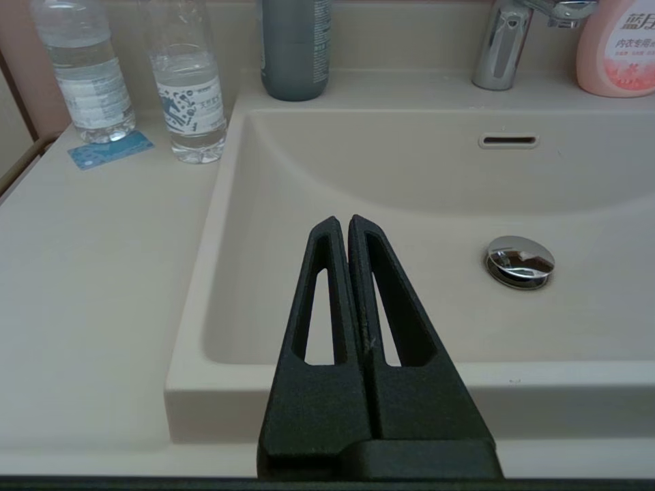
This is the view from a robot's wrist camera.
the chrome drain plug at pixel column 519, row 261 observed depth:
18.0 inches.
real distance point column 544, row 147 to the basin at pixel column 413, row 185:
5.7 inches.
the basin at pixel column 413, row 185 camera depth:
19.8 inches.
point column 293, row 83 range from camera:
18.2 inches.
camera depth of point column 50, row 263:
13.7 inches.
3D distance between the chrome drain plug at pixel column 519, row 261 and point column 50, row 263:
17.1 inches.
